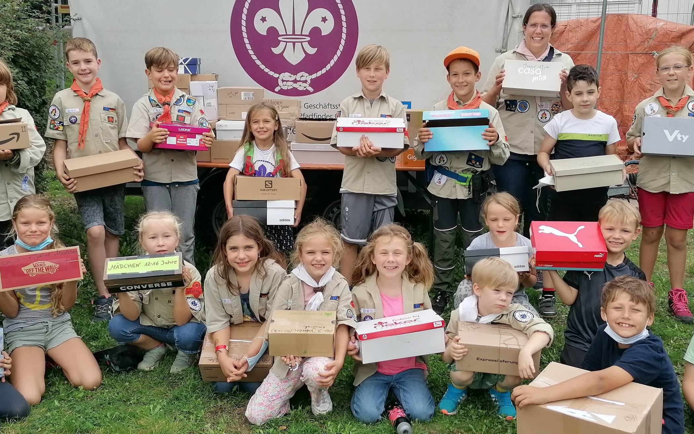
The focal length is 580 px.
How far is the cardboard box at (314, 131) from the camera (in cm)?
504.7
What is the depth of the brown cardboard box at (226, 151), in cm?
518.8
